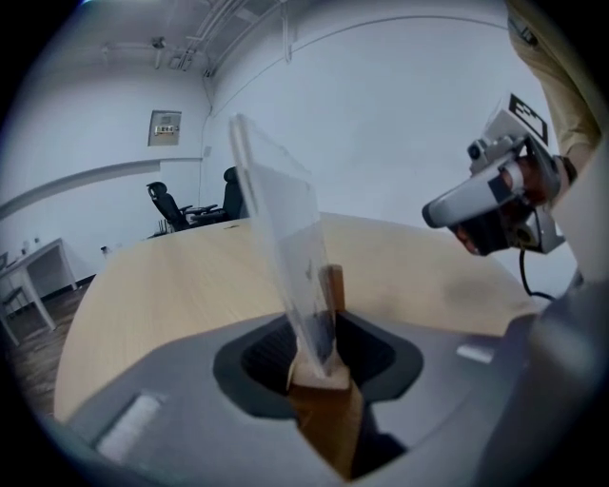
- Can you tell me whether point 226,247 or point 217,304 is closer to the camera?
= point 217,304
- Which of the two, point 329,194 or point 409,185, is further from the camera?
= point 329,194
- Distance, point 410,132 to point 329,194, in m? No need to be exact.
= 0.56
- Let me know the depth of point 410,132. Measure in m. No need to be exact.
= 0.51
- Let me know the depth of point 399,226. Measure in m. No need to be exact.
= 0.58
- How far is point 226,247 away from point 388,120, in m? No need to be exact.
= 0.91
- If you measured straight from point 217,304 to point 399,226 with a ruler, what would you get, in m? No need to be exact.
= 0.69
